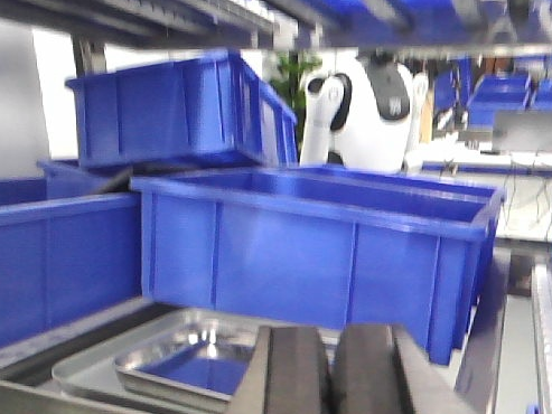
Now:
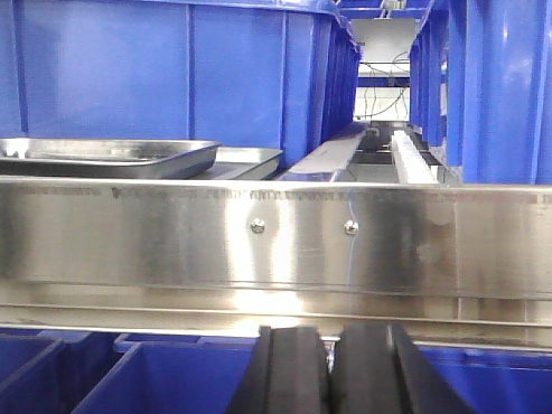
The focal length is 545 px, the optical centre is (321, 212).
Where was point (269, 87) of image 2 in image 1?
[419, 294]
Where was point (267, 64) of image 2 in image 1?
[419, 274]
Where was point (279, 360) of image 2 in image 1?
on the gripper
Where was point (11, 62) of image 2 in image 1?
[209, 250]
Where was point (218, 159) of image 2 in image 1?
hidden
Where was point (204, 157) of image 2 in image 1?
hidden
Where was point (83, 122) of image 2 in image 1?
[258, 303]
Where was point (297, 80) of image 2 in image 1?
[445, 290]
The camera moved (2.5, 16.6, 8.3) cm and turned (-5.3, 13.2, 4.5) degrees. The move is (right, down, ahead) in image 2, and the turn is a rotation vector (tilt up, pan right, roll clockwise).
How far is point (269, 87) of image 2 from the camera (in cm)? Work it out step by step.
Match in image 1: (419, 294)
Lens distortion: small
Corrected for the turn = (419, 294) rotated by (5.3, -13.2, -4.5) degrees = (296, 239)
Shift in y = 239 - 87 = 152 px
Pixels from centre = 239 - 212 = 27 px
Depth = (focal length * move down - pixels from centre * move ahead) / shift = (545 * 16.6 - 27 * 8.3) / 152 = (9047 - 224.1) / 152 = 8822.9 / 152 = 58.0 cm
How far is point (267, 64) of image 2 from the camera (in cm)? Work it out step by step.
Match in image 1: (419, 274)
Lens distortion: small
Corrected for the turn = (419, 274) rotated by (5.3, -13.2, -4.5) degrees = (295, 220)
Shift in y = 220 - 64 = 156 px
Pixels from centre = 220 - 212 = 8 px
Depth = (focal length * move down - pixels from centre * move ahead) / shift = (545 * 16.6 - 8 * 8.3) / 156 = (9047 - 66.4) / 156 = 8980.6 / 156 = 57.6 cm
